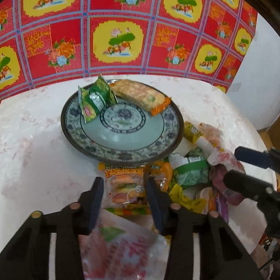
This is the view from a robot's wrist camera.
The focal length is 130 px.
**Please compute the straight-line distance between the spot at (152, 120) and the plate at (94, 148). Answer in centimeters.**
9.7 centimeters

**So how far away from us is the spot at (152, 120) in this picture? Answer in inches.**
It's about 7.8 inches away.

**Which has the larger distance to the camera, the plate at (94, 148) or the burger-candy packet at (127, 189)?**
The plate, it's more distant.

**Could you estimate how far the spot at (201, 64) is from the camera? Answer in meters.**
It's 0.344 meters away.

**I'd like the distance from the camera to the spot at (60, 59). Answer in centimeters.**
21.4 centimeters or so.

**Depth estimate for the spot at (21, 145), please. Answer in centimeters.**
It's about 13.1 centimeters away.

